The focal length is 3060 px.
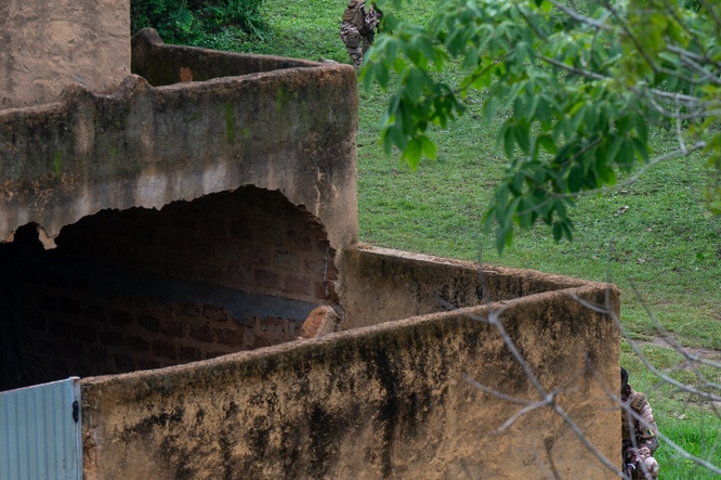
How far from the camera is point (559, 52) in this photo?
11.2 metres

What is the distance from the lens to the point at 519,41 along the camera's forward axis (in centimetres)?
1106

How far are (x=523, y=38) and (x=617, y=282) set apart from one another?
58.1 feet

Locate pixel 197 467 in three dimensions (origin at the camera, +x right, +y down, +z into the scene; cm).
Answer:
(-76, 106, 1430)

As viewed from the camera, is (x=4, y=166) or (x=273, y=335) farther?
(x=273, y=335)

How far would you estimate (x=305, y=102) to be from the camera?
1949 cm

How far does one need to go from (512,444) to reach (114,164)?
2801 mm

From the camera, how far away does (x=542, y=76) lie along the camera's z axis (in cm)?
1124

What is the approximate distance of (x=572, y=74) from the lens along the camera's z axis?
11307mm

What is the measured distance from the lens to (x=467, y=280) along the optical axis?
1878 cm

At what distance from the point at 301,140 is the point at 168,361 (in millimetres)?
3343

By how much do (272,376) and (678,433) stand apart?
6831 mm

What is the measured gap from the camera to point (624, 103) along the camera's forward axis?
1059 centimetres

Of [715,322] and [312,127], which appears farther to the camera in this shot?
[715,322]

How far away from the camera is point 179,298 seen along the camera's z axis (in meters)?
22.1

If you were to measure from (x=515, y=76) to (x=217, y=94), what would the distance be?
284 inches

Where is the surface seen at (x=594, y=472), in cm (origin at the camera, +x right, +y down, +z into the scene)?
(135, 134, 1761)

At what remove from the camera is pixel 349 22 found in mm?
42534

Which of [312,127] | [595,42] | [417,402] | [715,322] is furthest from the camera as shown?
[715,322]

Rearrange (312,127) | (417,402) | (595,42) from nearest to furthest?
1. (595,42)
2. (417,402)
3. (312,127)

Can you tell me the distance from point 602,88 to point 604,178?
2.74ft

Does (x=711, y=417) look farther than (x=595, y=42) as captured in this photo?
Yes

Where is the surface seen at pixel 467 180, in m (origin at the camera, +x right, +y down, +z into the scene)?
(1.23, -0.69, 35.31)
